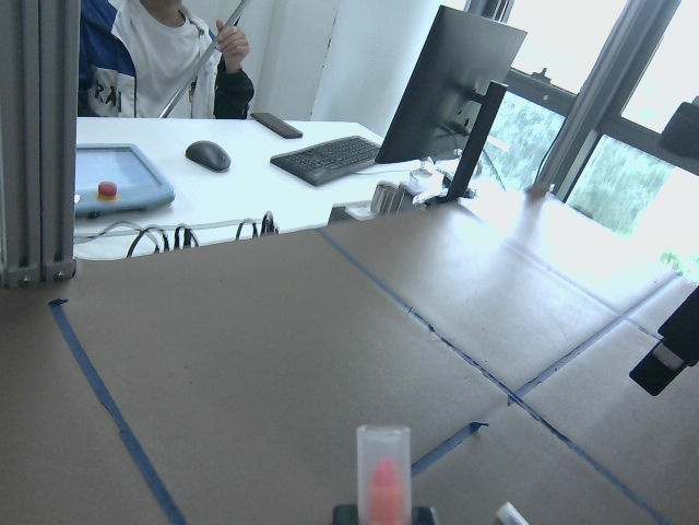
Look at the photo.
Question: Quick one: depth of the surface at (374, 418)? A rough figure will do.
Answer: 0.51 m

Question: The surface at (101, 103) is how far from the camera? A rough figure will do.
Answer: 1.41 m

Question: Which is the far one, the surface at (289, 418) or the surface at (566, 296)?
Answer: the surface at (566, 296)

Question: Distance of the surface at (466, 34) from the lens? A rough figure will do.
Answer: 1.02 m

